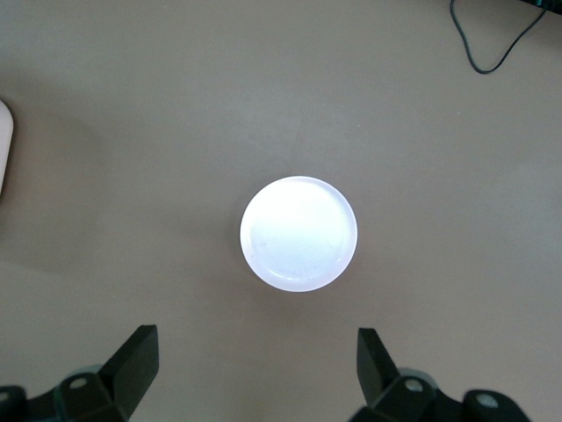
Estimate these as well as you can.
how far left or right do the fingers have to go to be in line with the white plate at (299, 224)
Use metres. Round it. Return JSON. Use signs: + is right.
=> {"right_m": 0.04}
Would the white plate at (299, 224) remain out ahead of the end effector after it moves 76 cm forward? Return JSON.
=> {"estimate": false}
